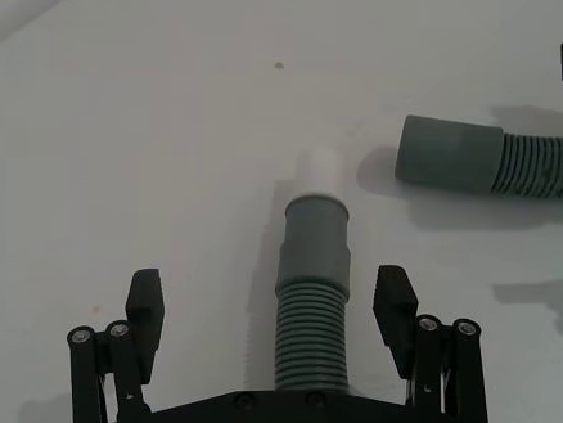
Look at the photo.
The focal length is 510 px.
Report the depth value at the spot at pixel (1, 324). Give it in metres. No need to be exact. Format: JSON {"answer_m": 0.16}
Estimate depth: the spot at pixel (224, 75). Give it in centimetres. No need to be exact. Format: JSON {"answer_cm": 24}
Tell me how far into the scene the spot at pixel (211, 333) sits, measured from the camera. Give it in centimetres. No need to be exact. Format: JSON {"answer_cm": 16}
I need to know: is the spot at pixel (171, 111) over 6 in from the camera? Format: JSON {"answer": true}
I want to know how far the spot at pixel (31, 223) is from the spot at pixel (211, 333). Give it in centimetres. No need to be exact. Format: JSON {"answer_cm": 8}
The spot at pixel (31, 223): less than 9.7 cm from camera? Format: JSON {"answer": false}
